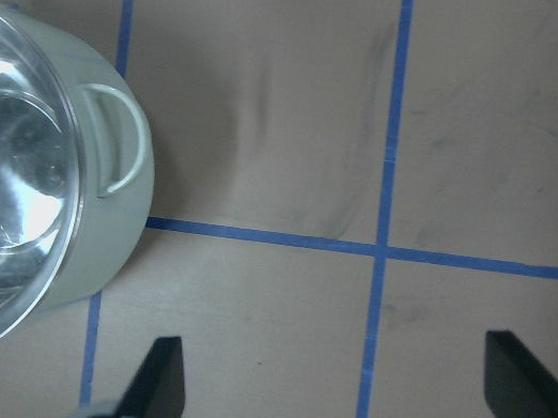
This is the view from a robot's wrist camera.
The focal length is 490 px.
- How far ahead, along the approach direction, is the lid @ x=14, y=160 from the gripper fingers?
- 244 mm from the fingertips.
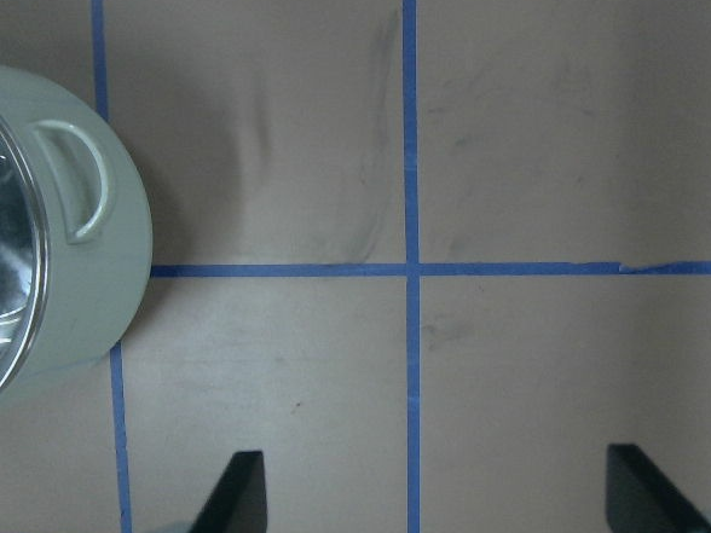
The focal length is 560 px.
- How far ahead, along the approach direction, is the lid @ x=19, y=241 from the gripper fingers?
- 246 mm from the fingertips.
